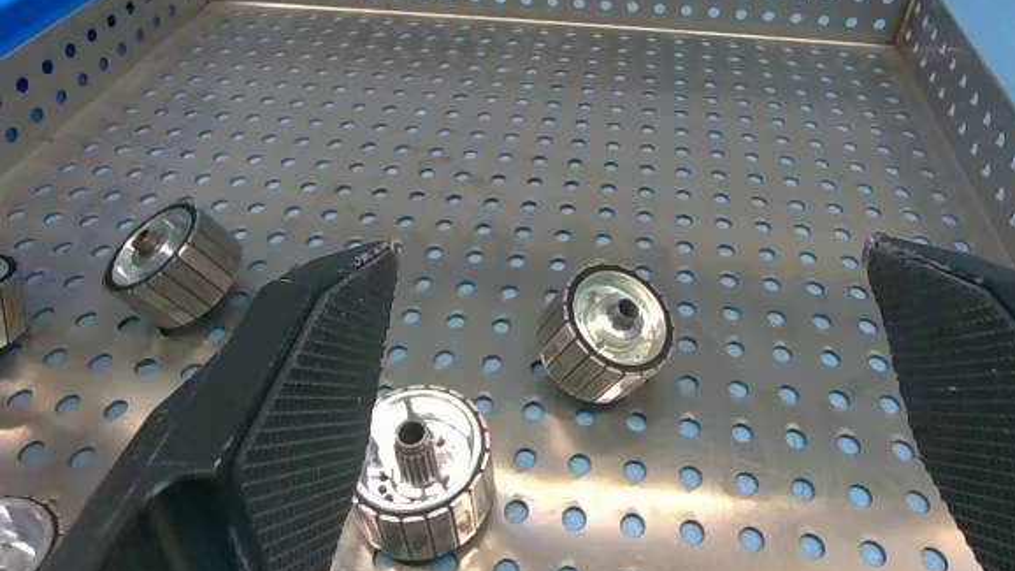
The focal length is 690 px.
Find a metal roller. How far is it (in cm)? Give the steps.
Pixel: (606, 334)
Edges: (563, 386), (648, 283)
Apparent size = sqrt((648 - 563)**2 + (386 - 283)**2) = 134 px
Real size ~ 4.1 cm
Depth = focal length * real size / apparent size = 690 * 4.1 / 134 = 21.1 cm
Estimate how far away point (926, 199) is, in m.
0.290
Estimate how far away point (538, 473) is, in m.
0.194
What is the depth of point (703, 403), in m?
0.212
